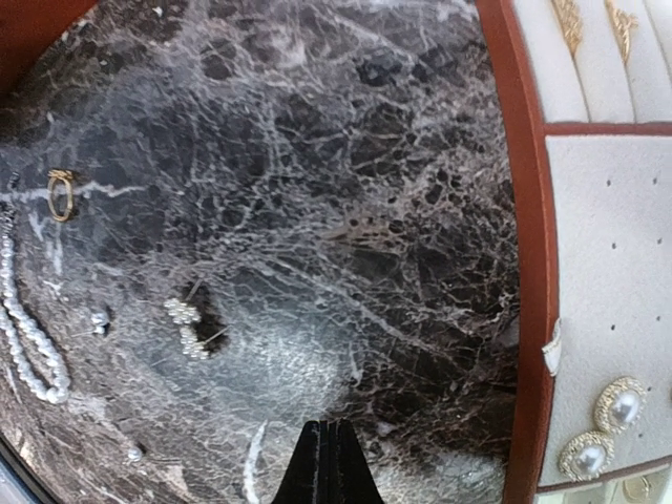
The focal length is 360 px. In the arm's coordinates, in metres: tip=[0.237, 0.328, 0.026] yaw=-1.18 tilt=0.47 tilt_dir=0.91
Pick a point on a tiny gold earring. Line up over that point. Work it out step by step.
Tiny gold earring: pixel (565, 20)
Going straight down, the gripper lands at: (338, 413)
Gap right in the picture ≈ 0.064 m
Gap up in the picture ≈ 0.111 m
Picture right, in the arm's axes = (cos(yaw), sin(yaw)) = (cos(-1.18), sin(-1.18)) = (0.381, -0.925)
Picture up, in the arm's axes = (-sin(yaw), cos(yaw)) = (0.925, 0.381)
Move = gap right × picture right + gap up × picture up = 0.064 × (0.381, -0.925) + 0.111 × (0.925, 0.381) = (0.127, -0.017) m
New position = tip + move = (0.237, 0.328) + (0.127, -0.017) = (0.364, 0.311) m
Distance to move = √(0.127² + (-0.017)²) = 0.128 m
Lined up before the move (within 0.02 m)? 0.128 ≥ 0.02, so no
